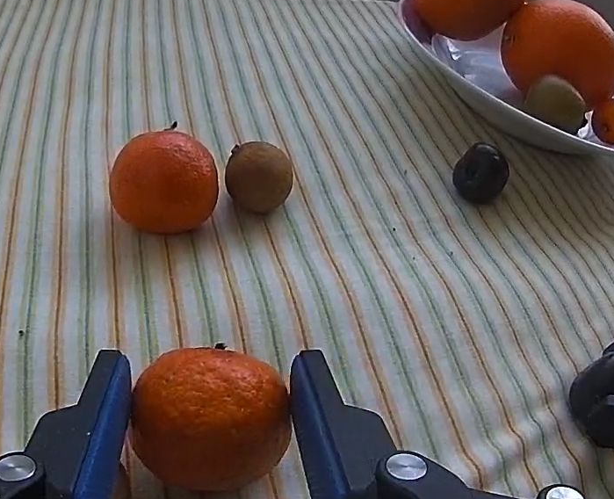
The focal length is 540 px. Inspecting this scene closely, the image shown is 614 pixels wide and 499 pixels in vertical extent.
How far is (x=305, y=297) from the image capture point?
17.4 cm

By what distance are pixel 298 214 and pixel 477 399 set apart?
0.308ft

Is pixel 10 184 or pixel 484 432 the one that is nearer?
pixel 484 432

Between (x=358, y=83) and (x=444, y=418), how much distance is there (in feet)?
0.598

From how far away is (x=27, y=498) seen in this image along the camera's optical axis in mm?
68

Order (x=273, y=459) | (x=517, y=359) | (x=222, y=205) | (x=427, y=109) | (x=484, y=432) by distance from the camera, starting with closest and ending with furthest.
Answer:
1. (x=273, y=459)
2. (x=484, y=432)
3. (x=517, y=359)
4. (x=222, y=205)
5. (x=427, y=109)

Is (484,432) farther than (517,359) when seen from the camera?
No

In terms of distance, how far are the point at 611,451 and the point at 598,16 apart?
8.85 inches

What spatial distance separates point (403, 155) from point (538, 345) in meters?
0.105

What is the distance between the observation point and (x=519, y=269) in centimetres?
20.2

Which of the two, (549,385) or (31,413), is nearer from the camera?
(31,413)

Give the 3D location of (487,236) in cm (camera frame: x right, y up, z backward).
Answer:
(7.5, 0.5, -21.4)

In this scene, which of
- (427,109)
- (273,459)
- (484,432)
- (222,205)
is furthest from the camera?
(427,109)

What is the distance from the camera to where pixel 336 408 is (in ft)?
0.328

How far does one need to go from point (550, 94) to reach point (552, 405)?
5.87 inches

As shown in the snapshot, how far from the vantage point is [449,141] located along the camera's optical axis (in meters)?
0.254

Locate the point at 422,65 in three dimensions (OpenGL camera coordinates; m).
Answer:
(0.071, 0.107, -0.303)

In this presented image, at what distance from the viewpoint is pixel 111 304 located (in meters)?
0.160

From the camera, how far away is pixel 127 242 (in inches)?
7.07

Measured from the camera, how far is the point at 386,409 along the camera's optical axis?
0.501 ft

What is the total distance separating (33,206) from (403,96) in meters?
0.191

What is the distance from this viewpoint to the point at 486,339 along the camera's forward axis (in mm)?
175

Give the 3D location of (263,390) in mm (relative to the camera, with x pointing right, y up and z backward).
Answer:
(-9, -31, -116)
